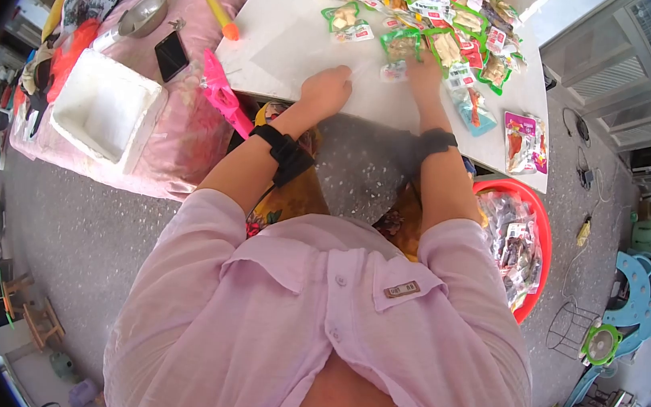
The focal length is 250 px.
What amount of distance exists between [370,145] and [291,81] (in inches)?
20.80

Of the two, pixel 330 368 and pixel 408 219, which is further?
pixel 408 219

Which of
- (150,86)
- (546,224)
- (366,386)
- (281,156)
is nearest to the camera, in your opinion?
(366,386)

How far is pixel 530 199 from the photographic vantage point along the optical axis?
0.729 meters

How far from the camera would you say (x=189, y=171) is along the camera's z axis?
0.494 metres

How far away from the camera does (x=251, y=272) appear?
0.231m

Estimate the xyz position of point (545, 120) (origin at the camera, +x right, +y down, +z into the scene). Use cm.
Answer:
(55.8, -21.3, 40.9)

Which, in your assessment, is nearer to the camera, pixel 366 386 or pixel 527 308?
pixel 366 386

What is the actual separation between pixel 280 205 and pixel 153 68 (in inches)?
19.15

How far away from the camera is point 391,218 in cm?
48.6

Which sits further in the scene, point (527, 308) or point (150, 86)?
point (527, 308)

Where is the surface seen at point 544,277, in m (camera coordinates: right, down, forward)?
(0.943, 0.328, 0.705)

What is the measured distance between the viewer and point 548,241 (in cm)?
69.9

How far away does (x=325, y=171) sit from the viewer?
87.8cm

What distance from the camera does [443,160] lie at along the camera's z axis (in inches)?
12.63

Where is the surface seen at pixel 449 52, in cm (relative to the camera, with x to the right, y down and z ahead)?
(23.9, -29.7, 36.7)

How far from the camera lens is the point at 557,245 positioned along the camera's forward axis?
890 millimetres

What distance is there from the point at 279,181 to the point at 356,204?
1.701ft

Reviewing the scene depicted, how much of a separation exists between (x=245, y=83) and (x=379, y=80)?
245 mm

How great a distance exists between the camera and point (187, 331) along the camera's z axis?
13.9cm

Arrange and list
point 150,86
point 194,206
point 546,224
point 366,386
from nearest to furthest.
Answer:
point 366,386 → point 194,206 → point 150,86 → point 546,224

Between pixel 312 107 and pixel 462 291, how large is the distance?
0.303m

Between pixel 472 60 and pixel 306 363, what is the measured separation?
589mm
